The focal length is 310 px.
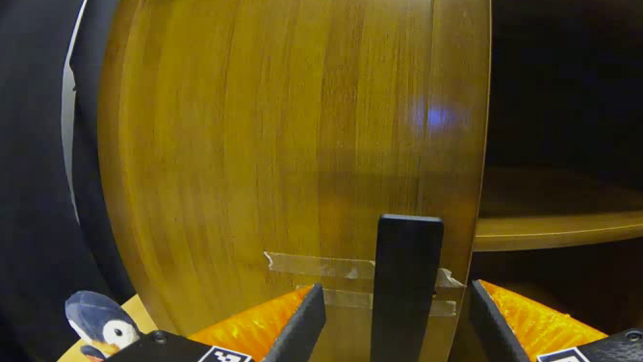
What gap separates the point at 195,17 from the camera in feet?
0.51

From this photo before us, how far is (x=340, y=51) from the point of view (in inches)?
5.96

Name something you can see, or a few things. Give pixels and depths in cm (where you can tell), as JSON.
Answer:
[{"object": "black handle", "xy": [405, 293], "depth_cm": 14.6}, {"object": "shelf", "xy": [586, 221], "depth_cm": 15.8}, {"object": "toy penguin", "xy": [100, 322]}]

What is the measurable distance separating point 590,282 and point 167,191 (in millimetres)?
529

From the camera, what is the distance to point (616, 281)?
242mm

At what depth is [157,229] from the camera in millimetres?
212

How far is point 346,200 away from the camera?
6.90 inches

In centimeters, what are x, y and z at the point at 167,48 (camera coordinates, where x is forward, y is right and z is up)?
(16.4, -10.7, 8.9)

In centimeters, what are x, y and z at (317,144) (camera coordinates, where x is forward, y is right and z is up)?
(17.0, -0.3, 2.2)

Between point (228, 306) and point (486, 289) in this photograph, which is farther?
point (228, 306)

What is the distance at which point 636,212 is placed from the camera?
15.3 cm

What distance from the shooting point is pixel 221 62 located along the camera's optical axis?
163 millimetres

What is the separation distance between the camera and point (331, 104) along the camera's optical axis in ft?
0.53

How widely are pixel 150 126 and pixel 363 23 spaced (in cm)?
15.4

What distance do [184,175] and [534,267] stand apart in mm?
566

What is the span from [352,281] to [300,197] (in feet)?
0.23

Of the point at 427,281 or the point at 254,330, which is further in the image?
the point at 427,281

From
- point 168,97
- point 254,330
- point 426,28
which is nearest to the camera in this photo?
point 254,330
